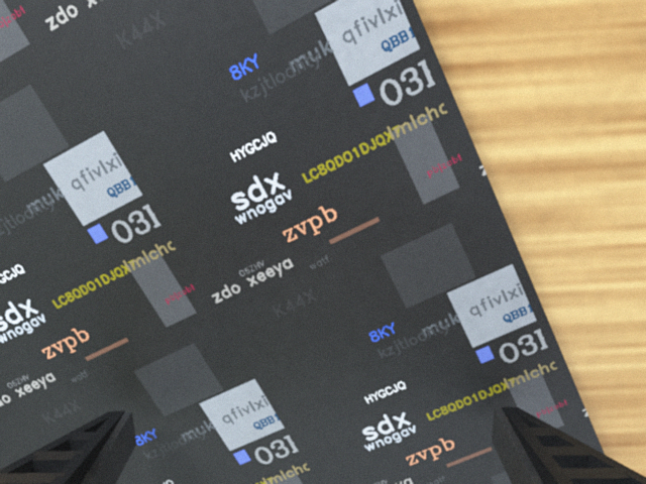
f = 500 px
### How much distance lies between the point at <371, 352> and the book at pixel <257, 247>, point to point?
0.035 m

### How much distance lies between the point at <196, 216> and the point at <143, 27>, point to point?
0.038 m

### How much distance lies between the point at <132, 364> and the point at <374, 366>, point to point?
0.056 m

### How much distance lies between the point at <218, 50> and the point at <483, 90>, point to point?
0.057 m

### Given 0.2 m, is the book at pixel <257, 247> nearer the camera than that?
Yes

